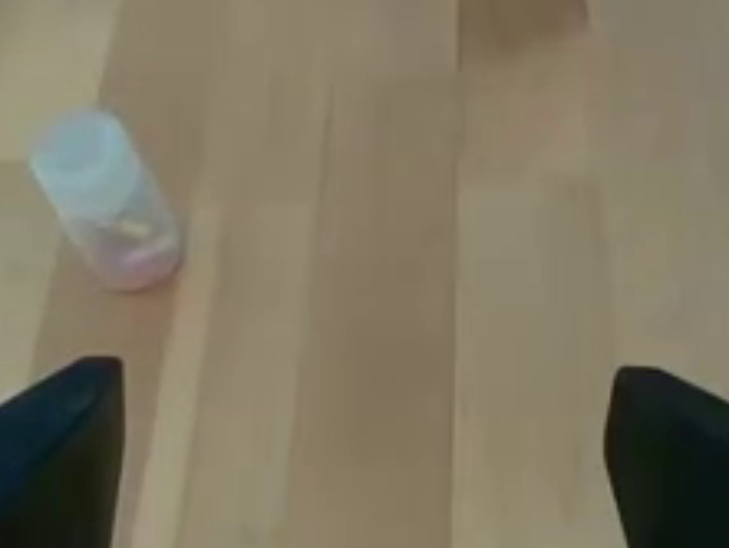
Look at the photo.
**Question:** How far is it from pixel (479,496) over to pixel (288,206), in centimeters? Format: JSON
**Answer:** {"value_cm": 12.4}

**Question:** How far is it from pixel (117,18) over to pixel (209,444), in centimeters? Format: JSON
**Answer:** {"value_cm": 20.2}

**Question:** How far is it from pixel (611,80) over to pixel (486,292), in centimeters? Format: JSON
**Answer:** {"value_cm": 9.7}

